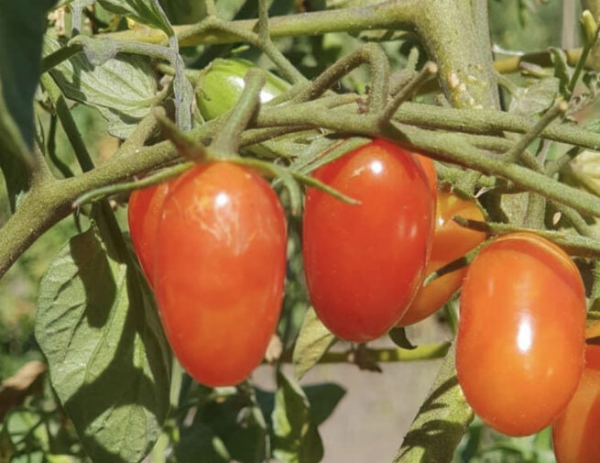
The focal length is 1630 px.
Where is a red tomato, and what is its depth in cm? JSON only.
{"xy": [221, 270], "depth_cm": 30.6}
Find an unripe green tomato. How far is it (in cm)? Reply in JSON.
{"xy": [231, 86], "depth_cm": 46.0}
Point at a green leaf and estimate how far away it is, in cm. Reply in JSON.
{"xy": [108, 87], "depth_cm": 42.4}
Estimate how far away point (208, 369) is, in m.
0.31
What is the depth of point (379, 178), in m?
0.33
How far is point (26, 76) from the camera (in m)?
0.28
